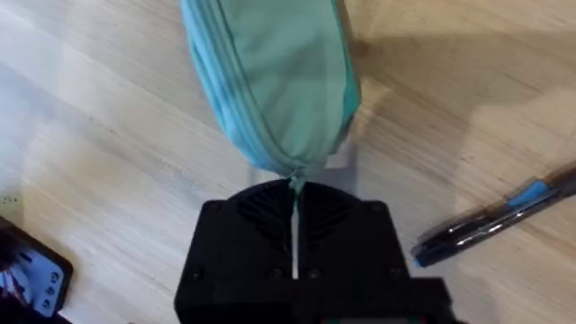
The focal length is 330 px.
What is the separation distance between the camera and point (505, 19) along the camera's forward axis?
186 mm

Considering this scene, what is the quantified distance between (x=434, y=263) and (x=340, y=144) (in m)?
0.101

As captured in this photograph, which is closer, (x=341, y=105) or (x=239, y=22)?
(x=239, y=22)

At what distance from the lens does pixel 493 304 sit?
0.740 feet

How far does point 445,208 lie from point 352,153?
71 millimetres

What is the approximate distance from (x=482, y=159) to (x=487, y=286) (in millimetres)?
89

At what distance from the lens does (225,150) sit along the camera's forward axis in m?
0.248

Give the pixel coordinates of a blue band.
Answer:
[528,193]

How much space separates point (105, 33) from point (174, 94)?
0.070 m

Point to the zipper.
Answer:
(240, 107)

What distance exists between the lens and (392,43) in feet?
0.665

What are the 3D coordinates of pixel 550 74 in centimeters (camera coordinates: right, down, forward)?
(14.6, -4.7, 18.7)

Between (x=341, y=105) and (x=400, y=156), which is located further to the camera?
(x=400, y=156)

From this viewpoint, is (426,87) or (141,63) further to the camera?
(141,63)

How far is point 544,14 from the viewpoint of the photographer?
0.181m

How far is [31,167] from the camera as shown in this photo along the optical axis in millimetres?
300

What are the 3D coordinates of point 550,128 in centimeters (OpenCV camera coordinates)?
(15.1, -1.7, 19.3)

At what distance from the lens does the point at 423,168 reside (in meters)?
0.216

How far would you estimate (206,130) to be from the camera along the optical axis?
24.8 centimetres
